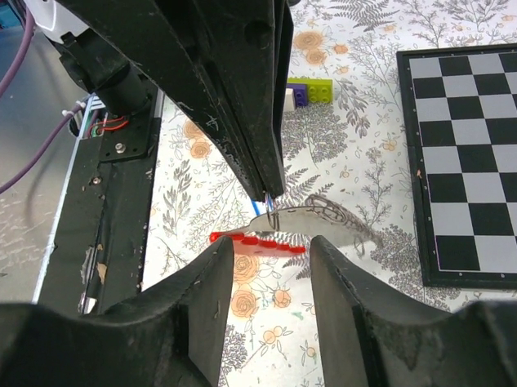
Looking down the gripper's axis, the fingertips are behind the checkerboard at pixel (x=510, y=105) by 0.26 metres.
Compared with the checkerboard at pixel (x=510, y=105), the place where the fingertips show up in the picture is lower.
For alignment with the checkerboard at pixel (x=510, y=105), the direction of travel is right.
